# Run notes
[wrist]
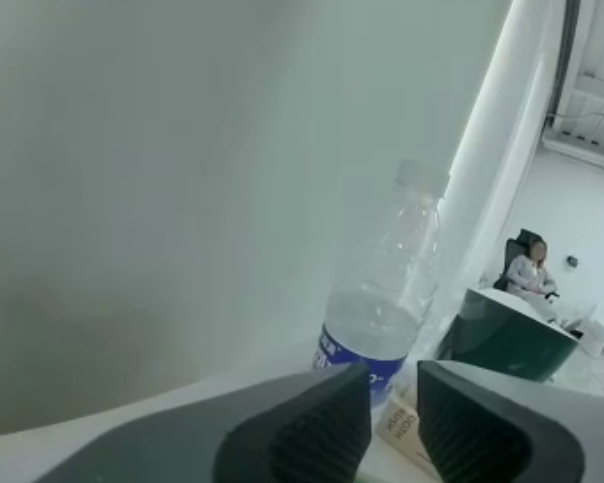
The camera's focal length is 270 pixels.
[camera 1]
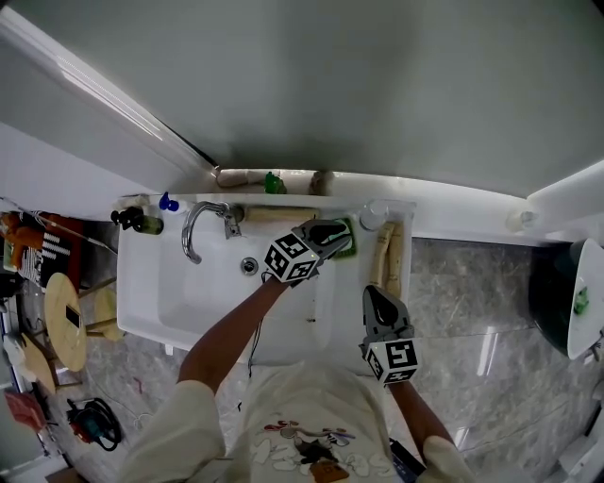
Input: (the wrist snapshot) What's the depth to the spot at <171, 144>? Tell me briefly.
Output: That's 288 mm.
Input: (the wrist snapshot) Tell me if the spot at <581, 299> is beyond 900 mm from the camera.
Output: Yes
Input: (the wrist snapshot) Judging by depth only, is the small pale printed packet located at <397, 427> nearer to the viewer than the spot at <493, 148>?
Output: Yes
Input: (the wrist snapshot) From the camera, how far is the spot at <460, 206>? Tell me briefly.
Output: I'd say 873 mm.
